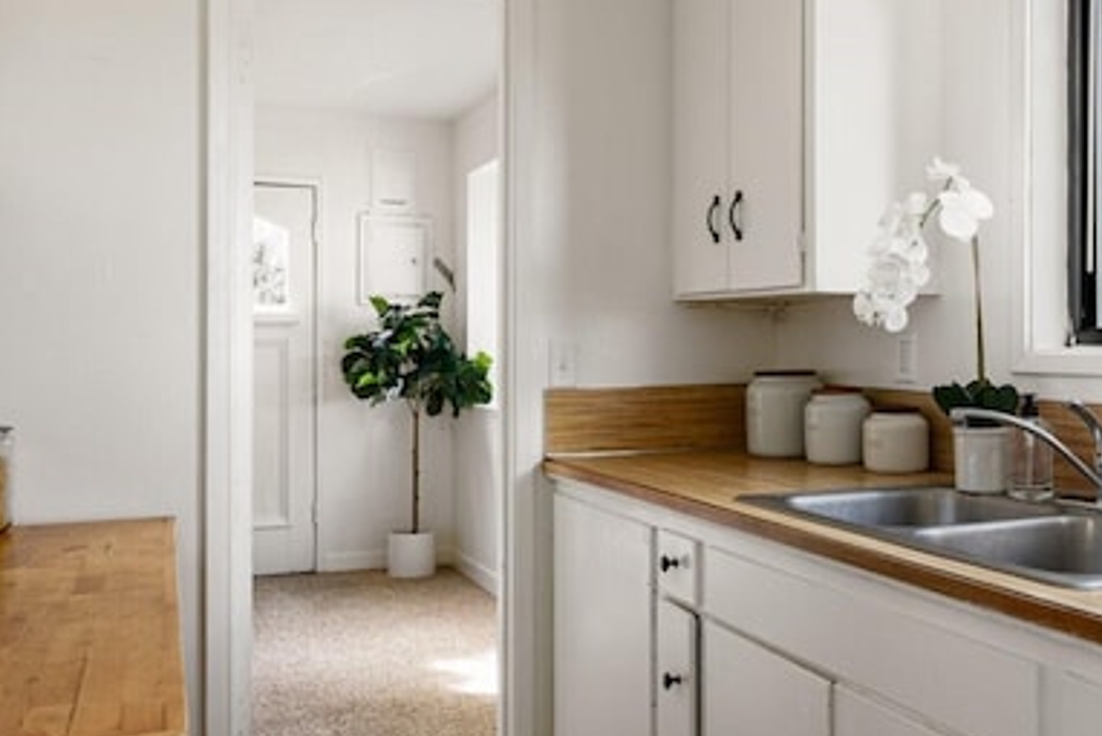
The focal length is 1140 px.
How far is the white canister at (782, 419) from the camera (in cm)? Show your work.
Edge pixels: (782, 369), (782, 459)
Physical span ~ 22.1 cm
Span in pixels = 459 - 369 = 90 px
Distance = focal length * physical span / span in pixels = 1140 * 22.1 / 90 = 279.9 cm
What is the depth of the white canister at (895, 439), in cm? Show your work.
Edge pixels: (860, 442), (930, 442)
Physical span ~ 15.1 cm
Span in pixels = 930 - 860 = 70 px
Distance = focal length * physical span / span in pixels = 1140 * 15.1 / 70 = 245.9 cm
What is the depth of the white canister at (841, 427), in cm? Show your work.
Edge pixels: (837, 388), (837, 466)
Physical span ~ 17.9 cm
Span in pixels = 466 - 388 = 78 px
Distance = focal length * physical span / span in pixels = 1140 * 17.9 / 78 = 261.6 cm
